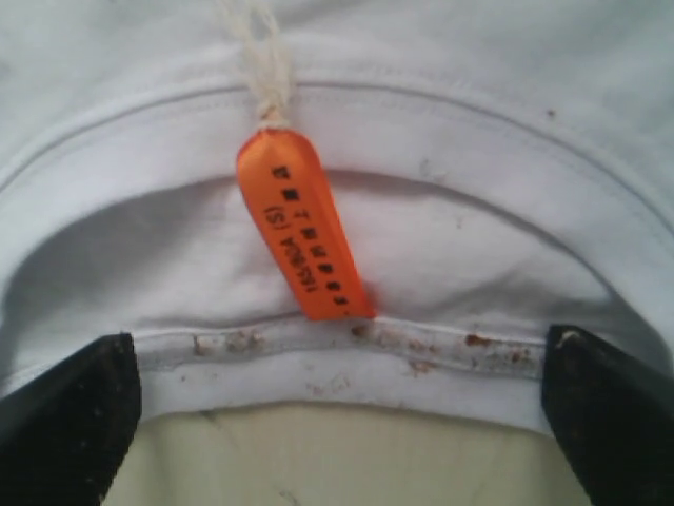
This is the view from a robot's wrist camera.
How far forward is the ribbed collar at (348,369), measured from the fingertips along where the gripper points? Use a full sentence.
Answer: Measured along the approach axis, the fingertips are short of the ribbed collar at (348,369) by 0.4 inches.
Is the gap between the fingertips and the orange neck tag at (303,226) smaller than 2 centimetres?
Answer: no
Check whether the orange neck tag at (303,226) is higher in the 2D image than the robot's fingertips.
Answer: Yes.
